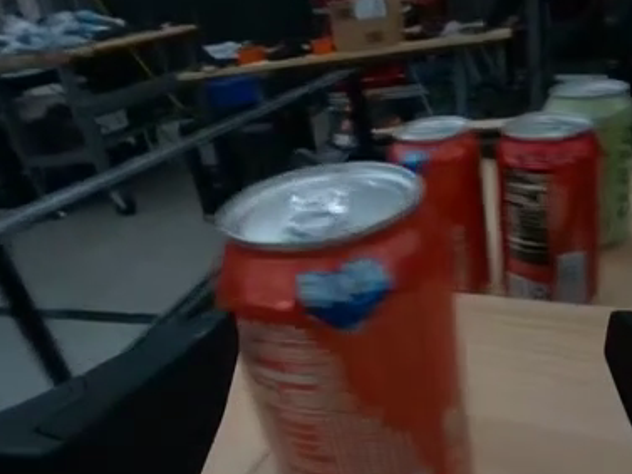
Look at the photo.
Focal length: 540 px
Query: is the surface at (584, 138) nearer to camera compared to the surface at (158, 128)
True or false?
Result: true
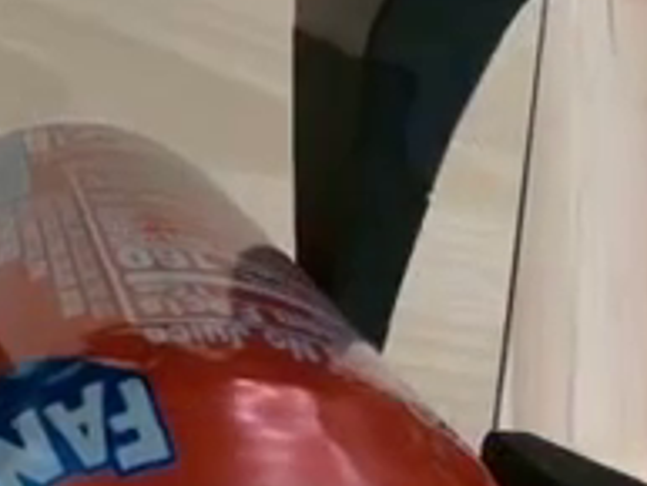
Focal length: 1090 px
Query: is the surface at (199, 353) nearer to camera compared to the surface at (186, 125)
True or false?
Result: true
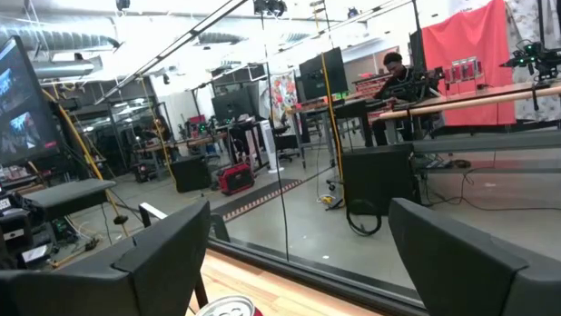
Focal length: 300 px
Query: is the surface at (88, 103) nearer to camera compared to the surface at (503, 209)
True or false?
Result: false
